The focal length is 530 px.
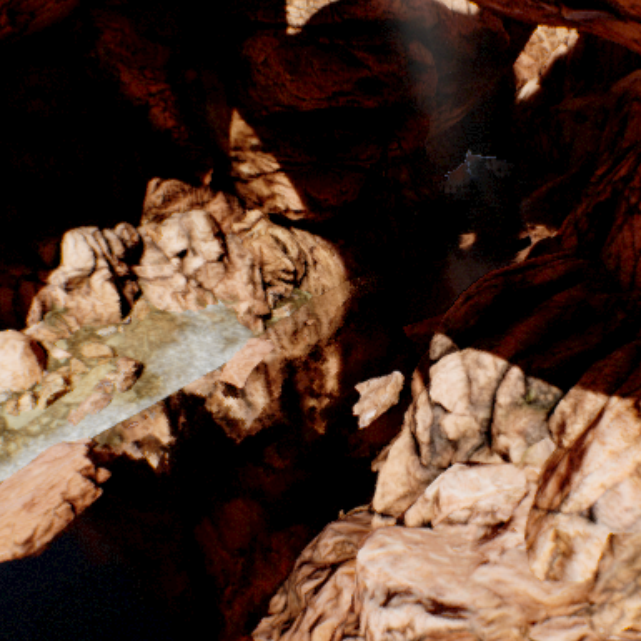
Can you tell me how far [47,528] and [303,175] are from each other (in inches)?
775

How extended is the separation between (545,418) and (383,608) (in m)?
4.48

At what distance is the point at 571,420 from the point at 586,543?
2274 millimetres

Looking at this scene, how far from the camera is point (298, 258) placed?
29976 mm

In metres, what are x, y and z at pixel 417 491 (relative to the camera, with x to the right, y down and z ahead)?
(2.11, 3.64, 11.25)

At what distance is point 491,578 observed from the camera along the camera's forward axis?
699 centimetres

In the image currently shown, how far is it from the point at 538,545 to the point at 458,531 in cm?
165

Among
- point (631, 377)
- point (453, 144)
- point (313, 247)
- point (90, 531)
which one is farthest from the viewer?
point (453, 144)

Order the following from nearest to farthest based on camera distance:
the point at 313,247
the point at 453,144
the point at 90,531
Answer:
the point at 90,531 → the point at 313,247 → the point at 453,144

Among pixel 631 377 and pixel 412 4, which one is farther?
pixel 412 4

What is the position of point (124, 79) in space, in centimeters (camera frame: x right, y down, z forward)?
(-930, -1180, 2734)

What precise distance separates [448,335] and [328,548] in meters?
5.91

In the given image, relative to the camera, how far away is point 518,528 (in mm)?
7875

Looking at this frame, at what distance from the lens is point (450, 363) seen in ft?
34.2

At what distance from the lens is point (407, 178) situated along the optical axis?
149ft

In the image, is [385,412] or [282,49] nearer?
[385,412]

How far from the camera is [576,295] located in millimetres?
9608

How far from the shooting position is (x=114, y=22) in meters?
26.8

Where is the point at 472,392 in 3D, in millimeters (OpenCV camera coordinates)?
(3014, 1395, 10169)

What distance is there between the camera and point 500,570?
7102 millimetres

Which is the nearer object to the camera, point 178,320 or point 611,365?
point 611,365

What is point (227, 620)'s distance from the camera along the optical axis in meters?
13.1

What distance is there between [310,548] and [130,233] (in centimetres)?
1931
